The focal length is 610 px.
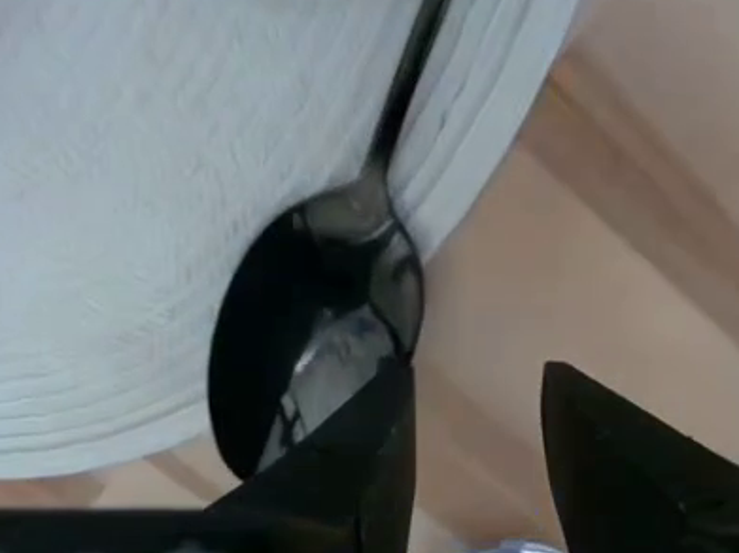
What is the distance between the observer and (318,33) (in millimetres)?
140

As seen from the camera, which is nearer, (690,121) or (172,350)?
(690,121)

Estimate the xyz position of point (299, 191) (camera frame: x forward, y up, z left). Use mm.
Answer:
(153, 21, 17)

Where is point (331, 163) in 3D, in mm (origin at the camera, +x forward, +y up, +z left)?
(150, 27, 9)

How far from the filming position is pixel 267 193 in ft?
0.508

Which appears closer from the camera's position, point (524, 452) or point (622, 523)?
point (622, 523)

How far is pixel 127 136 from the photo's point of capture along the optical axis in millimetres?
155

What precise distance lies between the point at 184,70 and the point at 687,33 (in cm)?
11.3

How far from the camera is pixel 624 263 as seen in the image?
5.83 inches

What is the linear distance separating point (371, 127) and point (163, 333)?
82 mm

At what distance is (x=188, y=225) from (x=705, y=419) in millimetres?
147

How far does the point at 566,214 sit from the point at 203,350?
0.341ft

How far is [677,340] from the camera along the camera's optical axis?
15.2 centimetres

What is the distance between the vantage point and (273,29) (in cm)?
14.1

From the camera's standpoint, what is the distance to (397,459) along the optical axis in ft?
0.266

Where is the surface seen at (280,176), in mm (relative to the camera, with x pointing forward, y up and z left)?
(153, 25, 21)

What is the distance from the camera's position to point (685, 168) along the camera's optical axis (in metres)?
0.137

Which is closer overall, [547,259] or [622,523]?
[622,523]

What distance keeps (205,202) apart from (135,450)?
8.4cm

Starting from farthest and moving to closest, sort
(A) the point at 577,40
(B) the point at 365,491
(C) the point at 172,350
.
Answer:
(C) the point at 172,350 > (A) the point at 577,40 > (B) the point at 365,491

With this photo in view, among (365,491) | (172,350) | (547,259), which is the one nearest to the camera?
(365,491)

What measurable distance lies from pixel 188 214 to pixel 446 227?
6.6 centimetres

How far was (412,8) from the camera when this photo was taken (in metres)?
0.135
